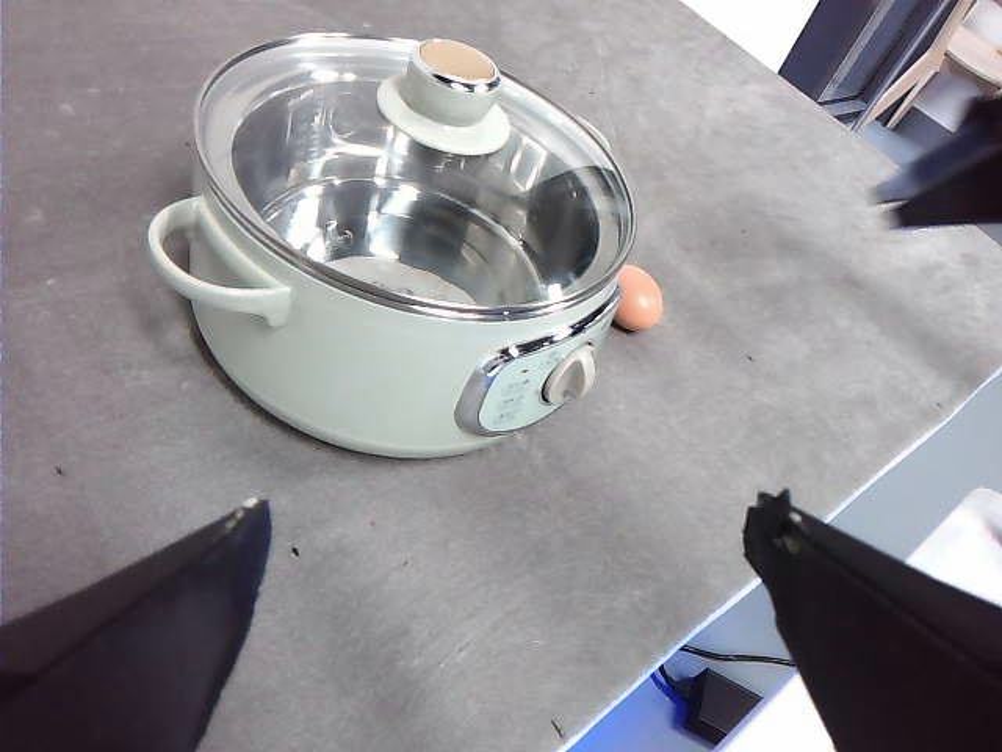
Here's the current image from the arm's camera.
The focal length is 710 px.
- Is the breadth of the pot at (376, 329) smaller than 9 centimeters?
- No.
